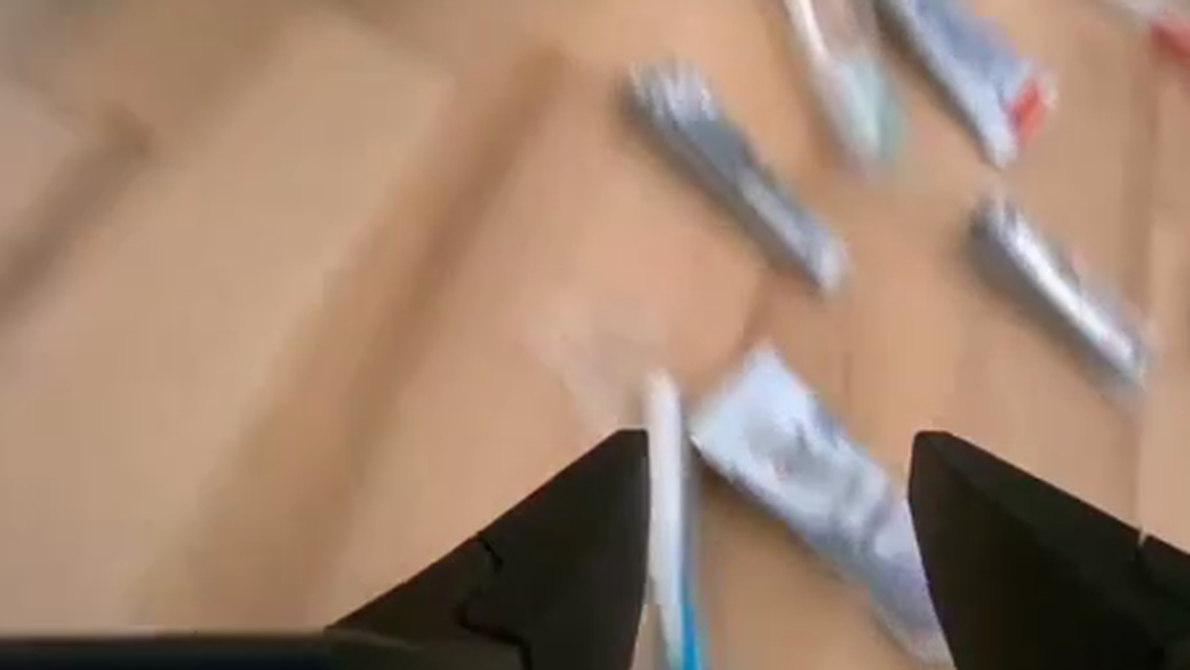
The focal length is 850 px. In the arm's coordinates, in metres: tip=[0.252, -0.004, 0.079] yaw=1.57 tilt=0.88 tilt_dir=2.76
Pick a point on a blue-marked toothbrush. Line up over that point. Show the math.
Blue-marked toothbrush: at (676, 608)
Spot straight below the gripper: (585, 583)
Error right in the image ≈ 0.018 m
Error up in the image ≈ -0.005 m
Image right, in the arm's axes = (cos(yaw), sin(yaw)) = (cos(1.57), sin(1.57)) = (0.001, 1.000)
Image up, in the arm's axes = (-sin(yaw), cos(yaw)) = (-1.000, 0.001)
Move = error right × image right + error up × image up = 0.018 × (0.001, 1.000) + (-0.005) × (-1.000, 0.001) = (0.005, 0.018) m
New position = tip + move = (0.252, -0.004) + (0.005, 0.018) = (0.257, 0.014) m
Distance to move = √(0.005² + 0.018²) = 0.019 m
Lined up already (within 0.02 m)? 0.019 < 0.02, so yes
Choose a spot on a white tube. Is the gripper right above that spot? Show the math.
White tube: at (805, 479)
Spot straight below the gripper: (585, 583)
Error right in the image ≈ 0.048 m
Error up in the image ≈ 0.025 m
Image right, in the arm's axes = (cos(yaw), sin(yaw)) = (cos(1.57), sin(1.57)) = (0.001, 1.000)
Image up, in the arm's axes = (-sin(yaw), cos(yaw)) = (-1.000, 0.001)
Move = error right × image right + error up × image up = 0.048 × (0.001, 1.000) + 0.025 × (-1.000, 0.001) = (-0.025, 0.048) m
New position = tip + move = (0.252, -0.004) + (-0.025, 0.048) = (0.227, 0.044) m
Distance to move = √((-0.025)² + 0.048²) = 0.054 m
Lined up (within 0.02 m)? 0.054 ≥ 0.02, so no
